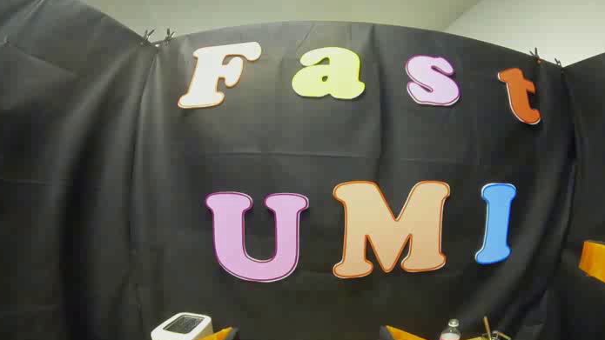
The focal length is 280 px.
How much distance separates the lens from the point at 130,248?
75.7cm

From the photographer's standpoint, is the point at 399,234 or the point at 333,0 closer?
the point at 399,234

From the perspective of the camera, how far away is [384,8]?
1269mm

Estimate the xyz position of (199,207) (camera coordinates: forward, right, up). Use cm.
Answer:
(80.9, -31.7, -12.4)

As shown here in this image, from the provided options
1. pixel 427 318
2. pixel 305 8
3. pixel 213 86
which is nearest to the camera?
pixel 427 318

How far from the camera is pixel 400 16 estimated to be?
4.205 feet

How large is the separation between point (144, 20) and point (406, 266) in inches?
74.32

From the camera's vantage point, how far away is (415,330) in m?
0.694

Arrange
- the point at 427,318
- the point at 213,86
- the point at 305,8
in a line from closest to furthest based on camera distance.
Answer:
the point at 427,318 → the point at 213,86 → the point at 305,8

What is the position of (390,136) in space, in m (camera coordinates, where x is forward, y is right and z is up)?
(0.802, 0.261, 0.121)

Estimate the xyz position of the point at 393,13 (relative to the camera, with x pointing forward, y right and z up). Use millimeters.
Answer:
(1276, 489, 1024)

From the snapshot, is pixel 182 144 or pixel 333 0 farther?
pixel 333 0

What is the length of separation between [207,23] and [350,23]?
0.777m

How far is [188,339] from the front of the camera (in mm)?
534

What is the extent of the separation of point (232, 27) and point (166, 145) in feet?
2.017

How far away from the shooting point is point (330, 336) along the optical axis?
27.86 inches

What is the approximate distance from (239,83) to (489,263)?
108.1 cm

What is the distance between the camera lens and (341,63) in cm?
88.5

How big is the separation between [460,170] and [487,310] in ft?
1.879

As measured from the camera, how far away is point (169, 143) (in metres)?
0.864

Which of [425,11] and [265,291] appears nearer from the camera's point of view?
[265,291]

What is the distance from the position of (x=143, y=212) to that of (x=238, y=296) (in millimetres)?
435

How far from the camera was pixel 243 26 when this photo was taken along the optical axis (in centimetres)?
98.5
